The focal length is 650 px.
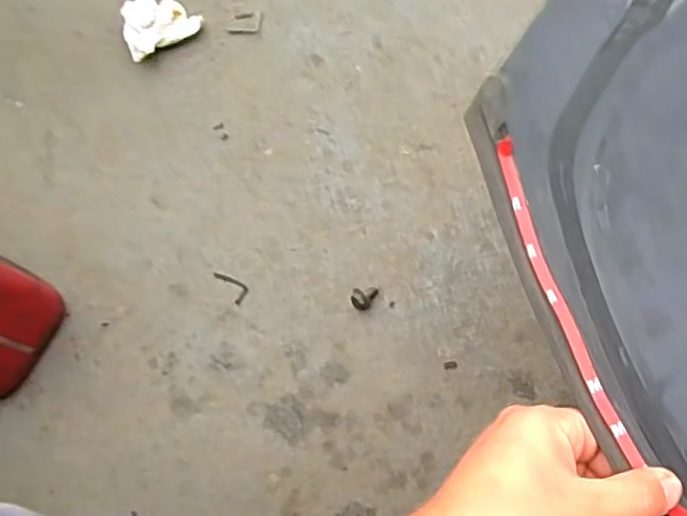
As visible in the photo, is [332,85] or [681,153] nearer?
[681,153]

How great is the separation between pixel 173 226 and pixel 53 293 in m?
0.109

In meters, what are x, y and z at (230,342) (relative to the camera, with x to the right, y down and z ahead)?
(-0.091, 0.075, 0.578)

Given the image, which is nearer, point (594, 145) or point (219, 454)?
point (594, 145)

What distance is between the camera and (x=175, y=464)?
1.803ft

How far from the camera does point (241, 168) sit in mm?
631

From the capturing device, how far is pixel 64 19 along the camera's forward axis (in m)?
0.713

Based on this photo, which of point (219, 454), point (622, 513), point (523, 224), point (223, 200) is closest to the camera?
point (622, 513)

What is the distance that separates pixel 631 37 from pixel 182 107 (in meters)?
0.457

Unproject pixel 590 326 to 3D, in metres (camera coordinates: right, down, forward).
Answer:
(0.110, 0.030, 0.274)

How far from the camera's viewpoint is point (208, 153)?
642 mm

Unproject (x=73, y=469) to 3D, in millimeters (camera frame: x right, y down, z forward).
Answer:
(-215, 177, 567)

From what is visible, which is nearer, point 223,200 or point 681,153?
point 681,153

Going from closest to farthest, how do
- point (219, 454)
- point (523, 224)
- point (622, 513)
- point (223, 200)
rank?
point (622, 513)
point (523, 224)
point (219, 454)
point (223, 200)

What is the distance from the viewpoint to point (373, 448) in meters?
0.526

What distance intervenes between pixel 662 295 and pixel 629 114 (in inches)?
3.44

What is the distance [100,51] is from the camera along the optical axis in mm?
694

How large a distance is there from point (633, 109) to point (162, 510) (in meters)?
0.461

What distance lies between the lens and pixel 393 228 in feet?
1.922

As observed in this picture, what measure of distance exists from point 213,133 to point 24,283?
20.6cm

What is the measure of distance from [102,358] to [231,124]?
23.7 cm

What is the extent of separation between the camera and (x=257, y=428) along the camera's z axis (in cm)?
54.9

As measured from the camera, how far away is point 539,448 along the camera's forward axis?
24.2 cm
